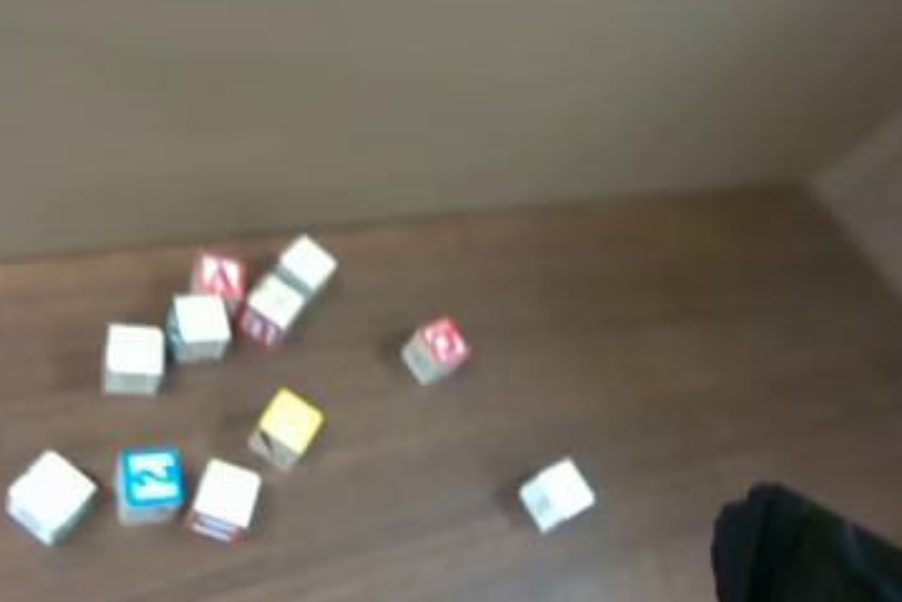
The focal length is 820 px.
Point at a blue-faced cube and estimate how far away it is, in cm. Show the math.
Pixel: (149, 482)
Endpoints: (147, 448), (153, 523)
Size in the image = sqrt((153 - 147)**2 + (523 - 448)**2) = 75 px
Physical size ~ 4.0 cm
Depth = focal length * physical size / size in the image = 820 * 4.0 / 75 = 43.7 cm
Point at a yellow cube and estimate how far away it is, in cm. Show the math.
Pixel: (288, 424)
Endpoints: (267, 460), (304, 400)
Size in the image = sqrt((304 - 267)**2 + (460 - 400)**2) = 70 px
Physical size ~ 4.2 cm
Depth = focal length * physical size / size in the image = 820 * 4.2 / 70 = 49.2 cm
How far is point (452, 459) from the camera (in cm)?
54.0
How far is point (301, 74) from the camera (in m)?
0.476
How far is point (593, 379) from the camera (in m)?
0.624
